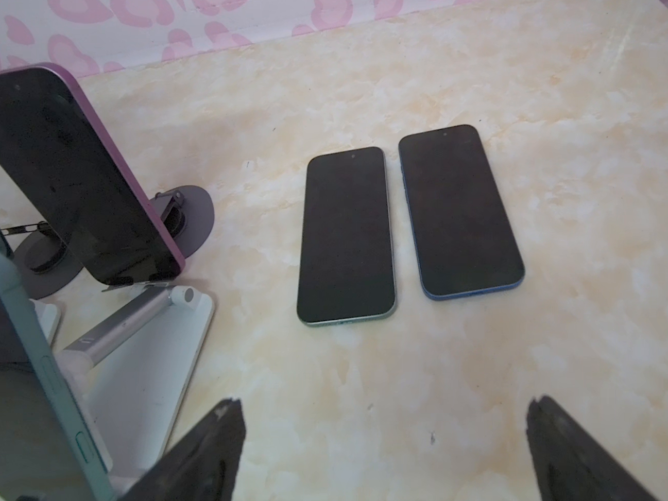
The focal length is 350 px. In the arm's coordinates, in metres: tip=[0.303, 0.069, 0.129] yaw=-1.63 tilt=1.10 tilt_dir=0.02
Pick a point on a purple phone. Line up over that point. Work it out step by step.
Purple phone: pixel (26, 108)
Going straight down, the gripper lands at: (414, 454)
Gap right in the picture ≈ -0.196 m
Gap up in the picture ≈ 0.149 m
Picture right, in the arm's axes = (cos(yaw), sin(yaw)) = (cos(-1.63), sin(-1.63)) = (-0.059, -0.998)
Picture up, in the arm's axes = (-sin(yaw), cos(yaw)) = (0.998, -0.059)
Move = gap right × picture right + gap up × picture up = -0.196 × (-0.059, -0.998) + 0.149 × (0.998, -0.059) = (0.160, 0.187) m
Target = tip + move = (0.303, 0.069) + (0.160, 0.187) = (0.463, 0.256) m
Length of the move = √(0.160² + 0.187²) = 0.246 m
Lined up before the move (within 0.02 m)? 0.246 ≥ 0.02, so no
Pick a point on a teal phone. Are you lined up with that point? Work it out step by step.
Teal phone: pixel (19, 413)
Going straight down, the gripper lands at: (414, 454)
Gap right in the picture ≈ -0.168 m
Gap up in the picture ≈ 0.013 m
Picture right, in the arm's axes = (cos(yaw), sin(yaw)) = (cos(-1.63), sin(-1.63)) = (-0.059, -0.998)
Picture up, in the arm's axes = (-sin(yaw), cos(yaw)) = (0.998, -0.059)
Move = gap right × picture right + gap up × picture up = -0.168 × (-0.059, -0.998) + 0.013 × (0.998, -0.059) = (0.023, 0.167) m
Target = tip + move = (0.303, 0.069) + (0.023, 0.167) = (0.326, 0.236) m
Length of the move = √(0.023² + 0.167²) = 0.169 m
Lined up (within 0.02 m)? 0.169 ≥ 0.02, so no
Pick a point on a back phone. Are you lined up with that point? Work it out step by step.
Back phone: pixel (345, 256)
Going straight down, the gripper lands at: (414, 454)
Gap right in the picture ≈ -0.043 m
Gap up in the picture ≈ 0.118 m
Picture right, in the arm's axes = (cos(yaw), sin(yaw)) = (cos(-1.63), sin(-1.63)) = (-0.059, -0.998)
Picture up, in the arm's axes = (-sin(yaw), cos(yaw)) = (0.998, -0.059)
Move = gap right × picture right + gap up × picture up = -0.043 × (-0.059, -0.998) + 0.118 × (0.998, -0.059) = (0.120, 0.036) m
Target = tip + move = (0.303, 0.069) + (0.120, 0.036) = (0.423, 0.105) m
Length of the move = √(0.120² + 0.036²) = 0.125 m
Lined up (within 0.02 m)? 0.125 ≥ 0.02, so no
